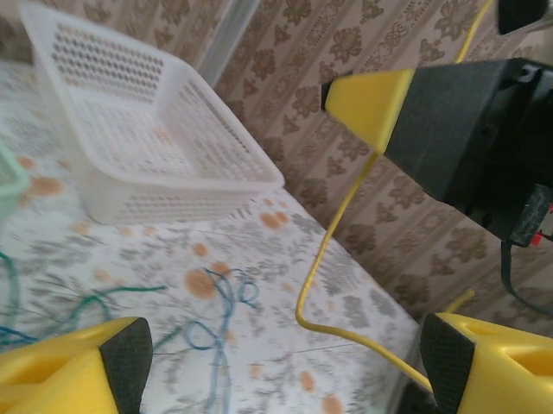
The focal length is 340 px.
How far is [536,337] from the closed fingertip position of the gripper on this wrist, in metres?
0.059

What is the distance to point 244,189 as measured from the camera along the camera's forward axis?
399mm

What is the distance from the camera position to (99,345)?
0.073 meters

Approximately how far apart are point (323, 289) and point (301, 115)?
0.387 meters

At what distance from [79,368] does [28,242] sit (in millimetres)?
312

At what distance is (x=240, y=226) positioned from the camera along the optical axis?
524 mm

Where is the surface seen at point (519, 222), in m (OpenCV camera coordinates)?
(0.087, 0.006, 0.121)

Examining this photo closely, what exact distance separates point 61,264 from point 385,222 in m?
0.549

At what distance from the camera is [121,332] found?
0.079m

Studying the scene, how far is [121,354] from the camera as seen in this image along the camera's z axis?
0.079 meters

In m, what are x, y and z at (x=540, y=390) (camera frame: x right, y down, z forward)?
(0.043, 0.030, 0.056)

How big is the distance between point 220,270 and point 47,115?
0.318 meters

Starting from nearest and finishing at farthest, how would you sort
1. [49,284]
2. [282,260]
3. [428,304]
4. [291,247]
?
[49,284] → [282,260] → [291,247] → [428,304]

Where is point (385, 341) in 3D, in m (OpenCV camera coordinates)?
(0.165, 0.209, 0.519)

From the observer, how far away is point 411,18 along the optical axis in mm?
592

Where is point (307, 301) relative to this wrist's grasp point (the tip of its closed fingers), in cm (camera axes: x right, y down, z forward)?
(3.8, 10.0, 38.7)

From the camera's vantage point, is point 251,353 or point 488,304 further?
point 488,304

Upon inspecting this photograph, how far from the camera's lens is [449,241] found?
61.3 centimetres

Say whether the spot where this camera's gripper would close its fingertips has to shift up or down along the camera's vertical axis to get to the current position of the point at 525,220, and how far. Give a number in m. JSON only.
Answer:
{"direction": "up", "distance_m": 0.030}

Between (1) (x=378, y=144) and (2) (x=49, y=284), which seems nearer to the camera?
(1) (x=378, y=144)

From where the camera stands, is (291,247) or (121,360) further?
(291,247)

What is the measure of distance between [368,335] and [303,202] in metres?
0.337

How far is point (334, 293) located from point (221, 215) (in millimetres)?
218

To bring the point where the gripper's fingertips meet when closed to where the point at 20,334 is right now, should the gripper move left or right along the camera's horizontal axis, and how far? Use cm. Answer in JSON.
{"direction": "left", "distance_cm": 19.7}

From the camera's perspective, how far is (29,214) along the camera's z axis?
13.03 inches

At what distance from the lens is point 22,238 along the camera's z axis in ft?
1.010

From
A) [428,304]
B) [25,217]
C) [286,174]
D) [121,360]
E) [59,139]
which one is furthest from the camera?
[286,174]
